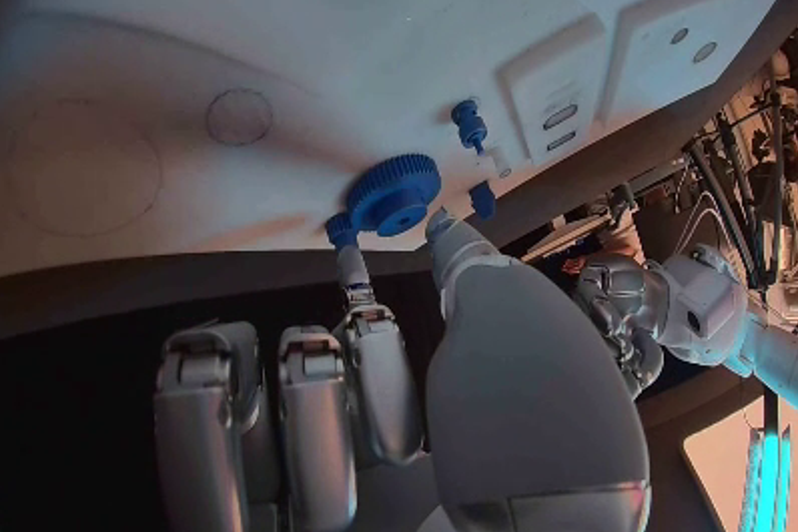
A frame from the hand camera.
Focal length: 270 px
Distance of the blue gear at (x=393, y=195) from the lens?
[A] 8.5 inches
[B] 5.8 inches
[B] 5.8 inches
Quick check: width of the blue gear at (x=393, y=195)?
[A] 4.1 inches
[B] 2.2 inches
[B] 2.2 inches
